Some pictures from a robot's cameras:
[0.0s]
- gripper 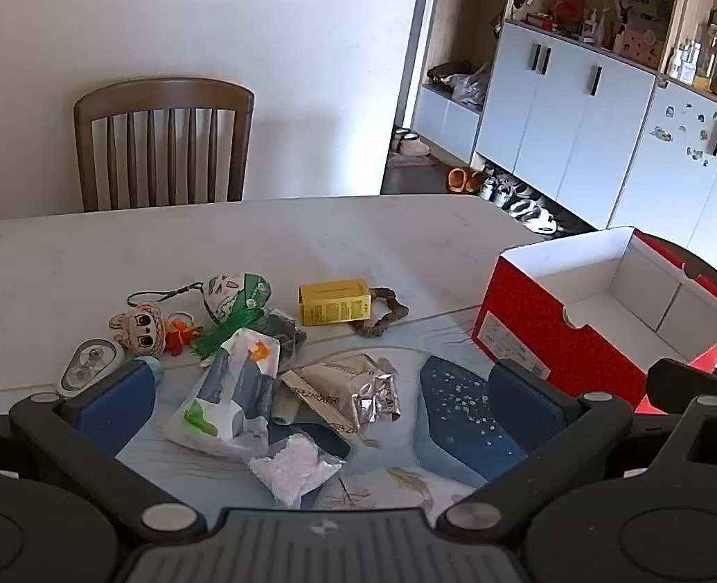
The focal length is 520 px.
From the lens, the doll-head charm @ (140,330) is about 0.430 meters away.
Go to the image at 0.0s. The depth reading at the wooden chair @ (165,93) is 1.123 meters.
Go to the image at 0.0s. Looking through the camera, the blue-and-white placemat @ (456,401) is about 0.480 meters away.
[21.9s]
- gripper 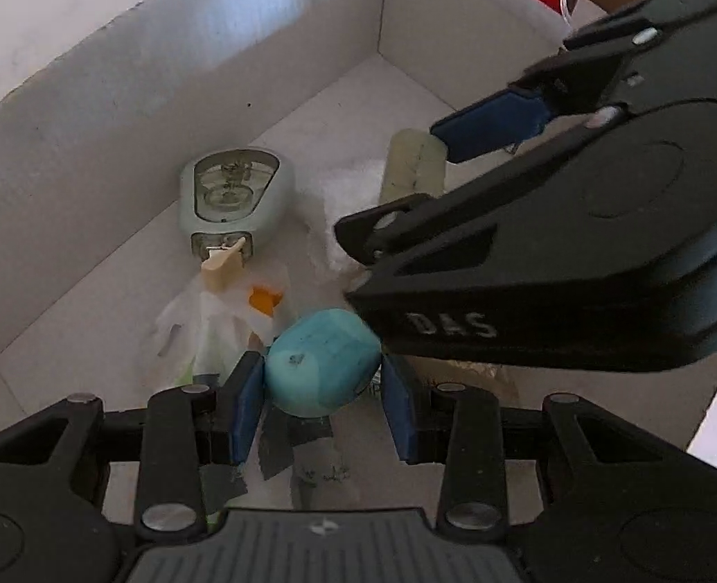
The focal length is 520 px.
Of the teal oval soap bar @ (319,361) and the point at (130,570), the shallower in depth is the point at (130,570).
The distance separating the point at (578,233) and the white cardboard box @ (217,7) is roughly 0.169 meters.
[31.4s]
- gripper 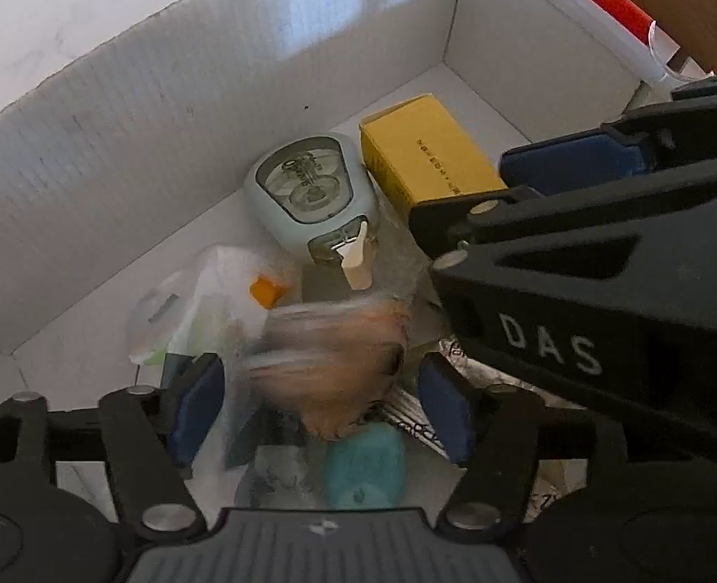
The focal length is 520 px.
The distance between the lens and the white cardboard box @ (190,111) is 0.177 meters.
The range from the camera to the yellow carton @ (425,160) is 0.172 meters.
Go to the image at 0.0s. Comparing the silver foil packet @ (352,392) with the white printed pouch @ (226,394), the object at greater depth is the silver foil packet.
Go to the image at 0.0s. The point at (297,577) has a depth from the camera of 0.052 meters.
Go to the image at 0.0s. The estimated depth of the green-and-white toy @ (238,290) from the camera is 0.511 meters.
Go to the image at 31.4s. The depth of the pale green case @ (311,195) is 0.194 meters.
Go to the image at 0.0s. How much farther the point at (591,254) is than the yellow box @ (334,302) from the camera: 0.095 meters.
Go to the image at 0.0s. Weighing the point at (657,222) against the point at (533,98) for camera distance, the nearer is the point at (657,222).
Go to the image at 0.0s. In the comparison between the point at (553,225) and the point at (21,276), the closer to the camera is the point at (21,276).
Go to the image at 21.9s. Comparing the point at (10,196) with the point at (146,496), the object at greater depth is the point at (10,196).
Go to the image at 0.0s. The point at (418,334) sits 0.555 meters from the camera.
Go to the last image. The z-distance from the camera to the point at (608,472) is 0.069 meters.
